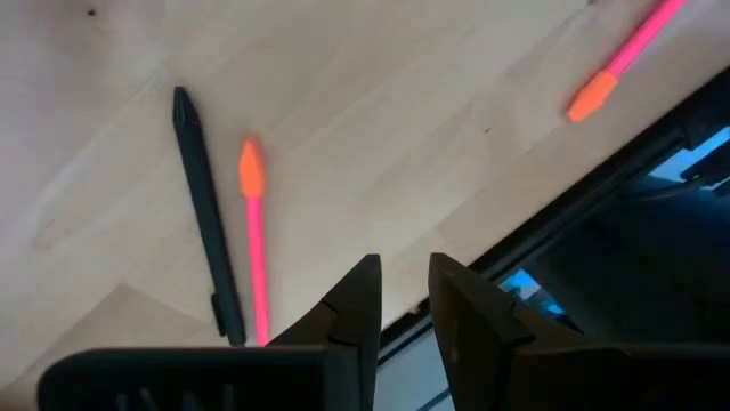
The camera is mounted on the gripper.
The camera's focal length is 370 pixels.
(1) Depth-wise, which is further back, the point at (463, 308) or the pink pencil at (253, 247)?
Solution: I'd go with the pink pencil at (253, 247).
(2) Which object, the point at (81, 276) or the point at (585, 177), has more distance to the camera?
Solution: That's the point at (585, 177).
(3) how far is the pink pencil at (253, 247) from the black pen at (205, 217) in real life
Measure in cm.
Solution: About 3 cm apart.
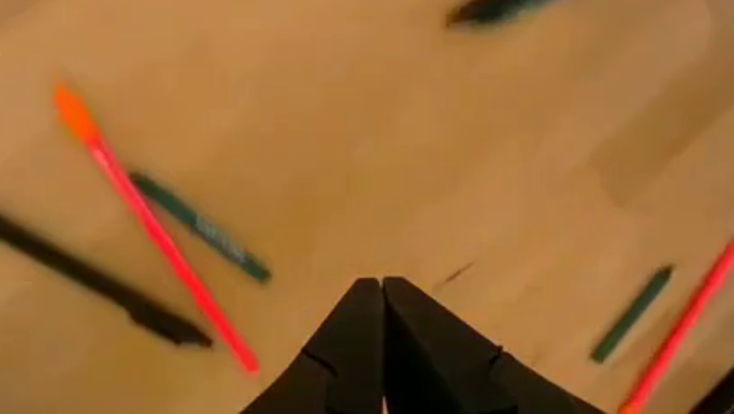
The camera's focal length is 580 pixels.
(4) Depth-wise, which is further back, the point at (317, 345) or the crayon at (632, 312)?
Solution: I'd go with the crayon at (632, 312).
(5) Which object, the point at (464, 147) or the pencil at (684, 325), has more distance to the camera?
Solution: That's the pencil at (684, 325).
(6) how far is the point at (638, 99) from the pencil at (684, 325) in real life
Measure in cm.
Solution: About 17 cm apart.
